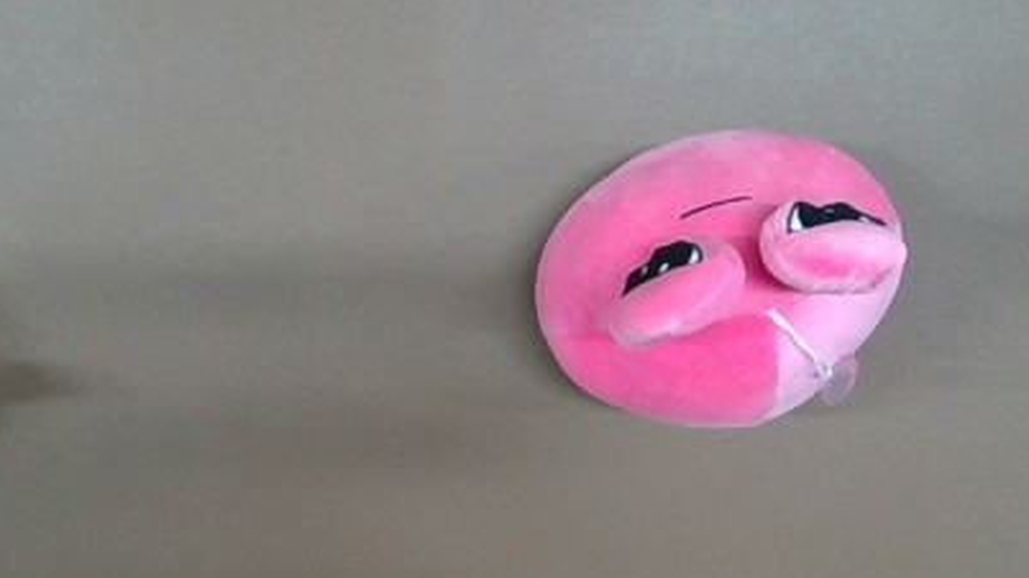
Input: Give me the width of the pink toy at (715, 285), please.
Output: 17.5 centimeters
Input: Estimate how far from the lens the pink toy at (715, 285) is.
Output: 40.7 centimeters
